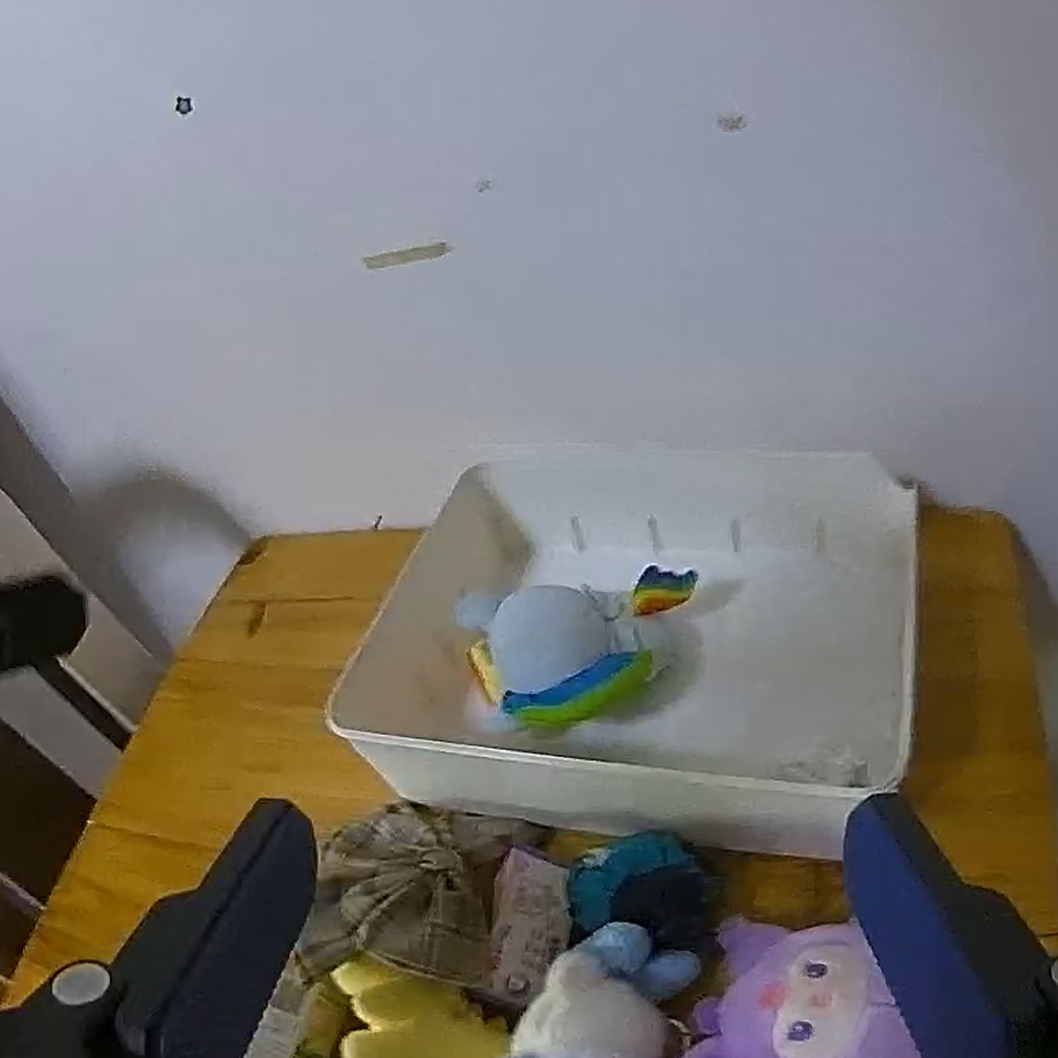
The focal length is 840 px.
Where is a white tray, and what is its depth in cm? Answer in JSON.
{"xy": [777, 719], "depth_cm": 47.1}
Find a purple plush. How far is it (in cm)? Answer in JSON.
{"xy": [808, 1038], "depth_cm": 28.1}
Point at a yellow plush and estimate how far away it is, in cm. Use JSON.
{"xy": [423, 1043], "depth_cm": 33.5}
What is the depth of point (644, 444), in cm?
61.0
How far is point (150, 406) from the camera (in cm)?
68.4
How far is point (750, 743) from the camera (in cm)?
46.3
